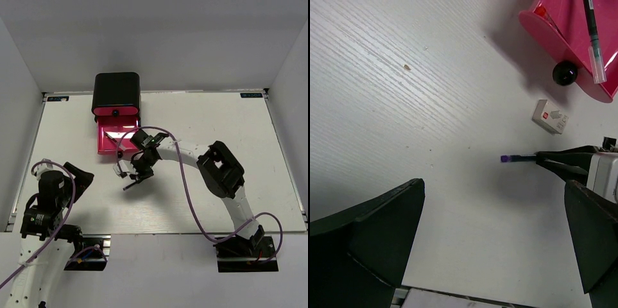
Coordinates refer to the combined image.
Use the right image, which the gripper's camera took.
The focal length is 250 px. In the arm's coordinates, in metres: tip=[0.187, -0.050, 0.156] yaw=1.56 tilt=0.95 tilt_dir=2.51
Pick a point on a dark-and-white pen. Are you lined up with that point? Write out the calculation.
Dark-and-white pen: pixel (593, 38)
Where the gripper would land if it went straight down: (408, 155)
Offset right in the picture ≈ 0.189 m
Offset up in the picture ≈ 0.128 m
Picture right, in the arm's axes = (cos(yaw), sin(yaw)) = (cos(1.56), sin(1.56)) = (0.011, 1.000)
Picture up, in the arm's axes = (-sin(yaw), cos(yaw)) = (-1.000, 0.011)
Move = offset right × picture right + offset up × picture up = 0.189 × (0.011, 1.000) + 0.128 × (-1.000, 0.011) = (-0.126, 0.190) m
Goal = tip + move = (0.187, -0.050) + (-0.126, 0.190) = (0.061, 0.140) m
Distance to move = √((-0.126)² + 0.190²) = 0.228 m
Lined up (within 0.02 m)? 0.228 ≥ 0.02, so no
